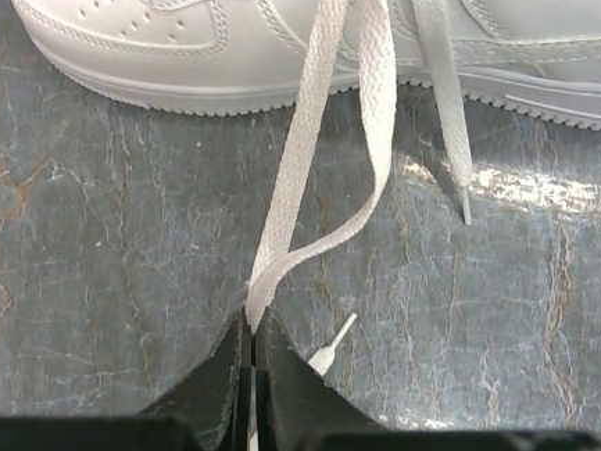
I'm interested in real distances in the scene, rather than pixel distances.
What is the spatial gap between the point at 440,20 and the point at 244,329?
0.100 metres

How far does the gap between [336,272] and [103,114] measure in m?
0.127

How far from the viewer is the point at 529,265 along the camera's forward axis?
8.76 inches

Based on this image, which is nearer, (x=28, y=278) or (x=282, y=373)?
(x=282, y=373)

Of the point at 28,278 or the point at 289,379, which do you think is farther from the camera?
the point at 28,278

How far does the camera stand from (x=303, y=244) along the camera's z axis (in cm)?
23.0

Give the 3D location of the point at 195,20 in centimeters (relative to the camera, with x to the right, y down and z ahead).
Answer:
(-3.5, -6.8, 18.1)

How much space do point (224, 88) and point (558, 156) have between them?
0.136m

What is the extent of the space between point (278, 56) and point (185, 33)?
3.2 cm

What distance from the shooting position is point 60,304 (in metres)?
0.237

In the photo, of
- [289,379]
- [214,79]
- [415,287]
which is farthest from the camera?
[415,287]

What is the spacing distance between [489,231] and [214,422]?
6.93 inches

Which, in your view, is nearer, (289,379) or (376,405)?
(289,379)

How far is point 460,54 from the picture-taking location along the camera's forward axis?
0.170m

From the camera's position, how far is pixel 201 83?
0.208 metres

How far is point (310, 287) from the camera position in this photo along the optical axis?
22.9cm

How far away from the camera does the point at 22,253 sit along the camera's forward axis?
0.241 metres

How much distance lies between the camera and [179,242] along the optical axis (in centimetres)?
23.5

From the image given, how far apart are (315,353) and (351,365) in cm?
1.6

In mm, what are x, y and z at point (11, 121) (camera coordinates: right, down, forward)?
(-136, -49, 249)

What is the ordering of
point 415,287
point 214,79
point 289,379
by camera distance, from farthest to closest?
point 415,287
point 214,79
point 289,379

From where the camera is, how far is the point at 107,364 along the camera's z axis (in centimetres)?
23.2

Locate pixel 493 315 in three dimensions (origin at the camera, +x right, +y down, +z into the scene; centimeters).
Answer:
(7.7, 3.6, 22.1)
